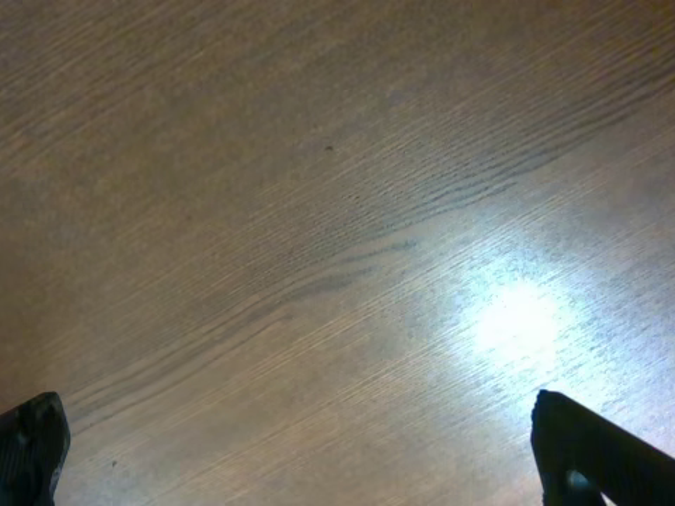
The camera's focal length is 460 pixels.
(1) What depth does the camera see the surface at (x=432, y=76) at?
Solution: ~0.286 meters.
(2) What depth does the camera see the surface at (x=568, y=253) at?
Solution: ~0.334 meters.
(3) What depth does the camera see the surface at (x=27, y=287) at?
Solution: ~0.269 meters.
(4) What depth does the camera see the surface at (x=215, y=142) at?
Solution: ~0.271 meters.
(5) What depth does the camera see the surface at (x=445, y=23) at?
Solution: ~0.280 meters.
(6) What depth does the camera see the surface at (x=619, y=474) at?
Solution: ~0.076 meters.
